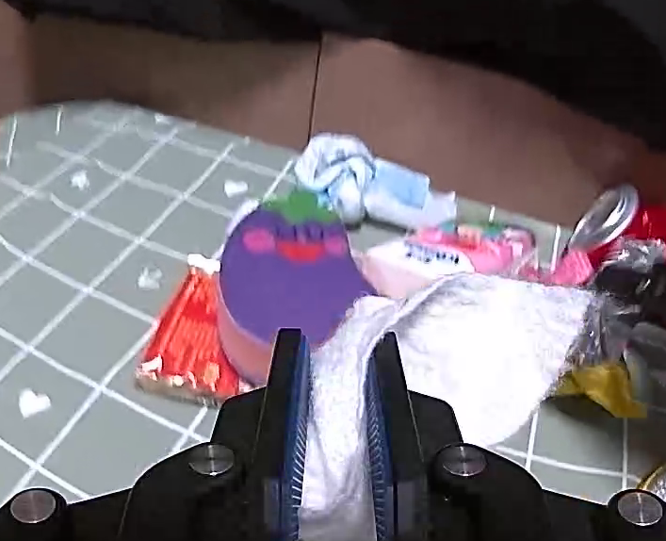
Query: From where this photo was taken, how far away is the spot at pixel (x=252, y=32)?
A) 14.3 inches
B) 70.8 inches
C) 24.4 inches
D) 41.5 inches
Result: A) 14.3 inches
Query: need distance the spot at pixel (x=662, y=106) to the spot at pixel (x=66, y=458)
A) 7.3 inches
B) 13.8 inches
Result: B) 13.8 inches
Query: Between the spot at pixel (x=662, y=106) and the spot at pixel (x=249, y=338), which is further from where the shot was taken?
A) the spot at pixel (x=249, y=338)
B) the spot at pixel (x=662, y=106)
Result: B) the spot at pixel (x=662, y=106)
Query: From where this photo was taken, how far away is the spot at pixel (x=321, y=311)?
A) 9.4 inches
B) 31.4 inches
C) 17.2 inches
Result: A) 9.4 inches
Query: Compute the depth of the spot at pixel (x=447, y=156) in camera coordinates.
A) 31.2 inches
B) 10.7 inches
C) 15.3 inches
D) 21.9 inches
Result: C) 15.3 inches
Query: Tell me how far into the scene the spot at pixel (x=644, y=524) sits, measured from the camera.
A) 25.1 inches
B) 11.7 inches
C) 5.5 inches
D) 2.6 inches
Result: D) 2.6 inches
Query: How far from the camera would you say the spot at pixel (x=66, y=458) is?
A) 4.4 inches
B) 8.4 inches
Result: B) 8.4 inches
